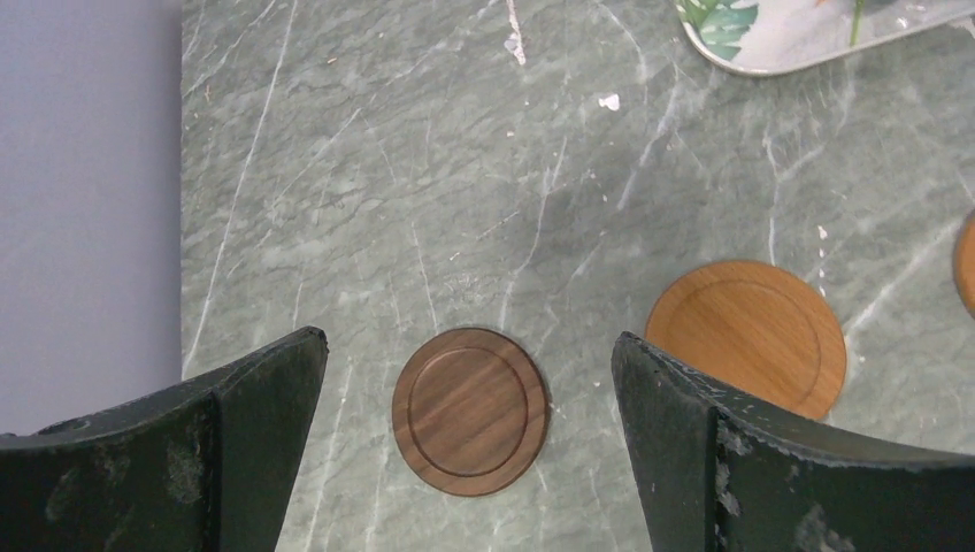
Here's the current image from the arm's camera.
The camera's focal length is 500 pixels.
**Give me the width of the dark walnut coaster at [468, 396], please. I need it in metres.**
0.089 m

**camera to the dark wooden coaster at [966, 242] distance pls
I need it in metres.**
0.226 m

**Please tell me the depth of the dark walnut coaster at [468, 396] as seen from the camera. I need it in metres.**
0.274 m

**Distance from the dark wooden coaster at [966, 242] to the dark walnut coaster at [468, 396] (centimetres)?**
24.9 cm

